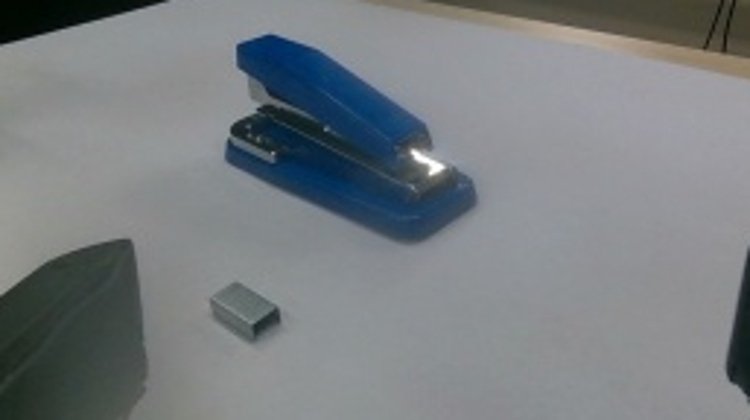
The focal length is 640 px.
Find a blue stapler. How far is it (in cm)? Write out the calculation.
Position in the image: (331, 141)
Opposite edges: (317, 202), (374, 87)
Size in pixels = sqrt((374 - 317)^2 + (202 - 87)^2) = 128 px
Physical size ≈ 5.7 cm
Distance from the camera = focal length * physical size / size in pixels = 640 * 5.7 / 128 = 28.5 cm
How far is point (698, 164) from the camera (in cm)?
30.1
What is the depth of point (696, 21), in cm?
136.8
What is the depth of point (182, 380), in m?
0.204
